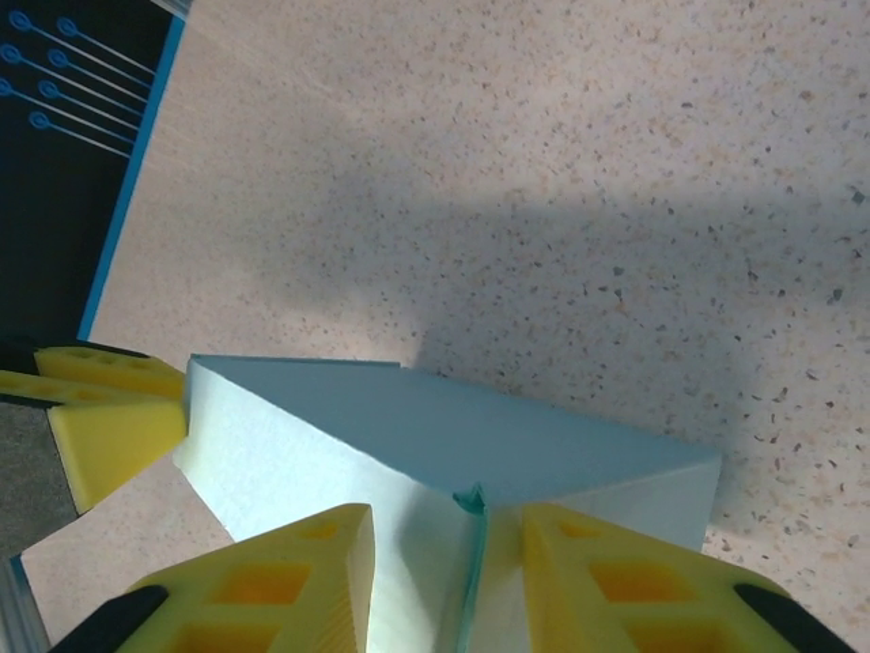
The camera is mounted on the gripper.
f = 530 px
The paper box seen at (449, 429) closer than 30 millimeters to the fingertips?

No

